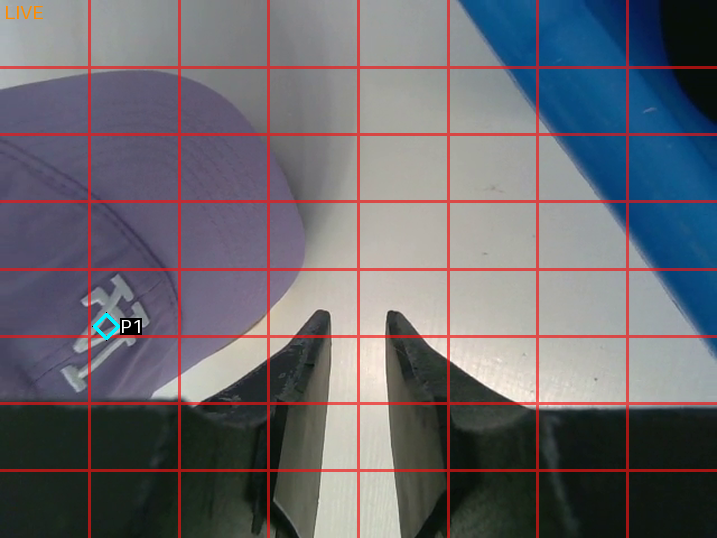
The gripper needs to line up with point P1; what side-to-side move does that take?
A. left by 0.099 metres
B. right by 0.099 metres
A
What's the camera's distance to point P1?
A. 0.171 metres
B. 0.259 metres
A
